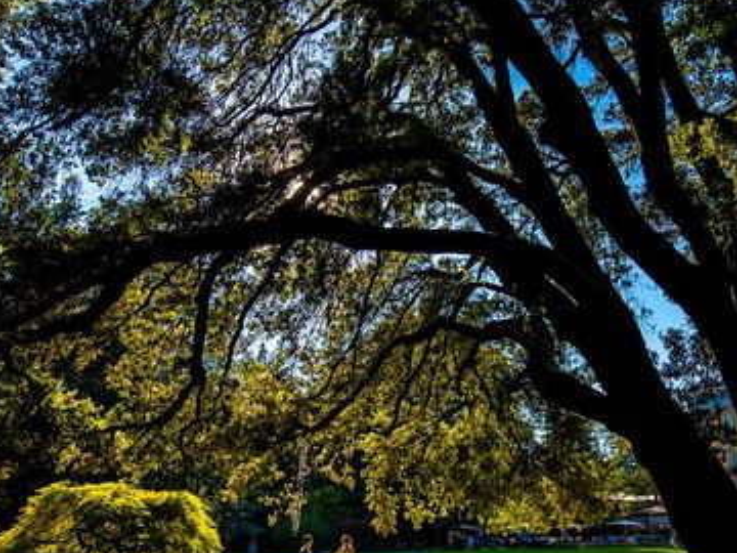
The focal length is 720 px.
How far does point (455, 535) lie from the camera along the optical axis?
53.7m

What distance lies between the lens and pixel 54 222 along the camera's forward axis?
30.6ft

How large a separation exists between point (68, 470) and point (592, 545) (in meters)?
46.3

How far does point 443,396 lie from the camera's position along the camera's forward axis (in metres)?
13.5

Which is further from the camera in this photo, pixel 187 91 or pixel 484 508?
pixel 484 508

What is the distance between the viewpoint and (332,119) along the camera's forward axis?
23.9 ft

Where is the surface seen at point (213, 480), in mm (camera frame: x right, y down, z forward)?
(-3363, 4525, 16328)

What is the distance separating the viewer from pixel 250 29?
11.2 meters

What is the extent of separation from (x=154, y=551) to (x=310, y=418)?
4.80m

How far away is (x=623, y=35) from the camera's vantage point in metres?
10.1

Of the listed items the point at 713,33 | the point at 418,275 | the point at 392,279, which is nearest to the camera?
the point at 713,33

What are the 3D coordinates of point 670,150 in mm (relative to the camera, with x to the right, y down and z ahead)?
(3945, -1642, 8984)

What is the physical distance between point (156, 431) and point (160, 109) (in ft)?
14.4

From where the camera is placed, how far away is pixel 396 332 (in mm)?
13080

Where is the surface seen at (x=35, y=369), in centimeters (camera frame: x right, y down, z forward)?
(-401, 114, 924)

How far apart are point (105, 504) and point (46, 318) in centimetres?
668

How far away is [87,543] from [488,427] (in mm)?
7835

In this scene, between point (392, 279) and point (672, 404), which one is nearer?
point (672, 404)

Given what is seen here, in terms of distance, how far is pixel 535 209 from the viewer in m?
9.48

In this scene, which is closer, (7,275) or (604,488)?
(7,275)

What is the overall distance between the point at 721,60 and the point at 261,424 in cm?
839

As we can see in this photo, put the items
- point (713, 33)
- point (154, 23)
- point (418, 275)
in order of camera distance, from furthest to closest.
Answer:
point (418, 275)
point (154, 23)
point (713, 33)

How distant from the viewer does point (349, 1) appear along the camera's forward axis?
10.5 metres
